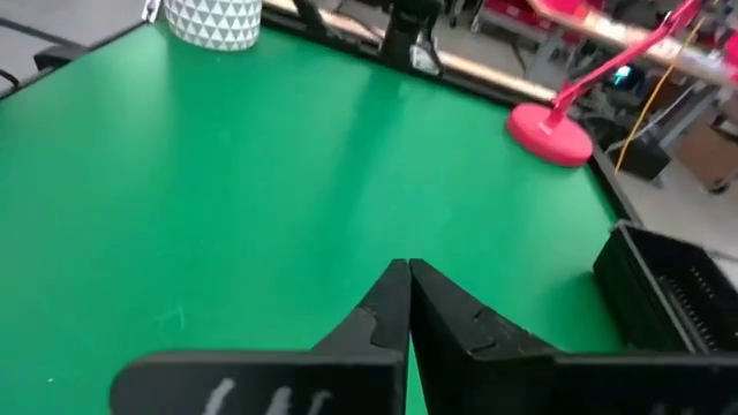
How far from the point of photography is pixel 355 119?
1.639ft

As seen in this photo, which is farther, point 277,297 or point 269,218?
point 269,218

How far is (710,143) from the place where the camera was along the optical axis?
9.064 ft

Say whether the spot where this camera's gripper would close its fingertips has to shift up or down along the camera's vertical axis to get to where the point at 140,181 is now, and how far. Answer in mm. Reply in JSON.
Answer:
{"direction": "up", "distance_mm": 42}

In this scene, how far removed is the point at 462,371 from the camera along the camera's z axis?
0.06 m

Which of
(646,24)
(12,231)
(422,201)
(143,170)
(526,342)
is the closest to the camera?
(526,342)

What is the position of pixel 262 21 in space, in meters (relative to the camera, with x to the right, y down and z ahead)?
(-0.181, -0.310, 0.617)

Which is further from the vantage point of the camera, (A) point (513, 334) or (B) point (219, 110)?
(B) point (219, 110)

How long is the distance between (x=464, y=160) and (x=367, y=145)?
0.14 metres

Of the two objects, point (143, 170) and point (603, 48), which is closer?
point (143, 170)

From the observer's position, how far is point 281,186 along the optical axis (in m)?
0.37

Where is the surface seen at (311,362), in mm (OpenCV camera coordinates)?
(-6, 14, 35)

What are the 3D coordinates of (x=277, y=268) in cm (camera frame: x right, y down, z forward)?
(-7.7, 4.9, 30.7)

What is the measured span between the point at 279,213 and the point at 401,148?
0.662 feet

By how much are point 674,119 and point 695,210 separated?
653 millimetres

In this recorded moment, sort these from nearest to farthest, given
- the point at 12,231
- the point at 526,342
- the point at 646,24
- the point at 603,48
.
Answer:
the point at 526,342
the point at 12,231
the point at 646,24
the point at 603,48

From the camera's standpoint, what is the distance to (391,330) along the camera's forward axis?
2.53 inches

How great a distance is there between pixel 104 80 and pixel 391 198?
0.34 meters

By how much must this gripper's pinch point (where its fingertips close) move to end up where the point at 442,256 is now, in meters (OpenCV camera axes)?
(0.059, 0.029, 0.262)

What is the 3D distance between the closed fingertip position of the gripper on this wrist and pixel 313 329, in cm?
19.3

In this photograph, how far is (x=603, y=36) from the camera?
1.96m

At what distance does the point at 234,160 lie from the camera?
0.38 m

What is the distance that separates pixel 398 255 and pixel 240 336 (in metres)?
0.16

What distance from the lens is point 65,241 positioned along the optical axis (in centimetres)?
27.0

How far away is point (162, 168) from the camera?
343 mm

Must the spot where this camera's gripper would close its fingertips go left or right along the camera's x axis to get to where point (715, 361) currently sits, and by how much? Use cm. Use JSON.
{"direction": "right", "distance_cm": 2.2}

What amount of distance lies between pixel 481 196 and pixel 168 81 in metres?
0.40
